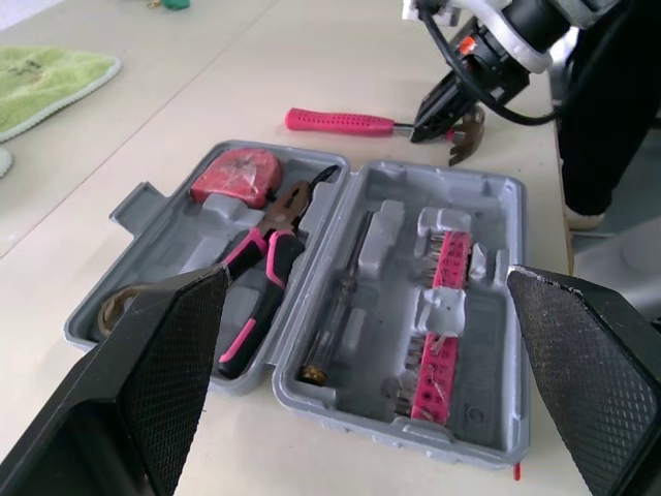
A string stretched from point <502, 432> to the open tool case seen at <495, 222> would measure 14 cm.
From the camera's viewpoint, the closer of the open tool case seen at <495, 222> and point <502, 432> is point <502, 432>.
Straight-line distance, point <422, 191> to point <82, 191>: 29 cm.
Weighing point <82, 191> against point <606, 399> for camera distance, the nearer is point <606, 399>.
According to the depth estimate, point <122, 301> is 25 cm from the camera.
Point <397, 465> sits 19 cm from the camera.
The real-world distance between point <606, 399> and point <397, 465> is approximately 15 cm.
